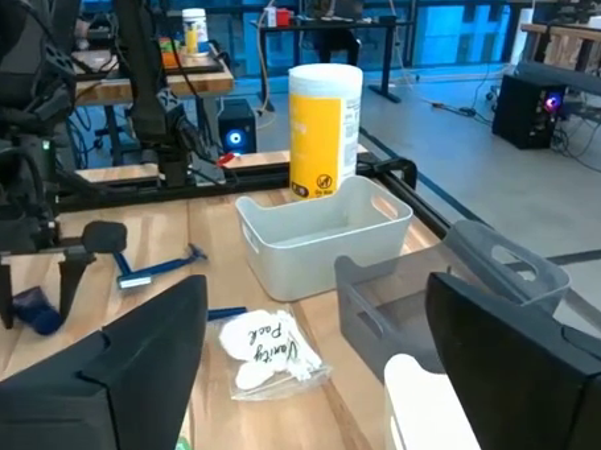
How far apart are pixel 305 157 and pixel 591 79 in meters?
3.447

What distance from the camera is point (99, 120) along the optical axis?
288.5 centimetres

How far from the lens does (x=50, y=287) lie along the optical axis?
523 mm

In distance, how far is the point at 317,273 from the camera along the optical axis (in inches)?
19.41

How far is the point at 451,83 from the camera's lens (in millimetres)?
5319

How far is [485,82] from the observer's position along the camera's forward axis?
16.279ft

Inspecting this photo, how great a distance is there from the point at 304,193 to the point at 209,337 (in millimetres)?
302

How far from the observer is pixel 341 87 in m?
0.598

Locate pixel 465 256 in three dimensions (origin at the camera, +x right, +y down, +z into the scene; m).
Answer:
(0.194, 0.037, 0.515)

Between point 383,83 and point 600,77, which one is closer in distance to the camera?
point 600,77

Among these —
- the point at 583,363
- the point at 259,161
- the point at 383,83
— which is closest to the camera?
the point at 583,363

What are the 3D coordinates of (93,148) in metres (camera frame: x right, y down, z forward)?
(-1.417, -0.523, 2.882)

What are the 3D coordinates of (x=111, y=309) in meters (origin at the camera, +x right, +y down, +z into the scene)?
(-0.217, 0.097, 0.486)

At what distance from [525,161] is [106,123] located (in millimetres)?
3008

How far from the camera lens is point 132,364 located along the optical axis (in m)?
0.064

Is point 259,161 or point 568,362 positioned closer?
point 568,362

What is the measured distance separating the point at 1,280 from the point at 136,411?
1.559 feet

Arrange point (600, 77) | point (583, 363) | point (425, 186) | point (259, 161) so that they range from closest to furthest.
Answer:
1. point (583, 363)
2. point (259, 161)
3. point (425, 186)
4. point (600, 77)

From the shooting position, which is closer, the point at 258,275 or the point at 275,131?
the point at 258,275

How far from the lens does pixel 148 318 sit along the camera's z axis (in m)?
0.078

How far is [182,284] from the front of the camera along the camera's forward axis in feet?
0.321

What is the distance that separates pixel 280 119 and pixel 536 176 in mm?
2076

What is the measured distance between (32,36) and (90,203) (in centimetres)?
32.2
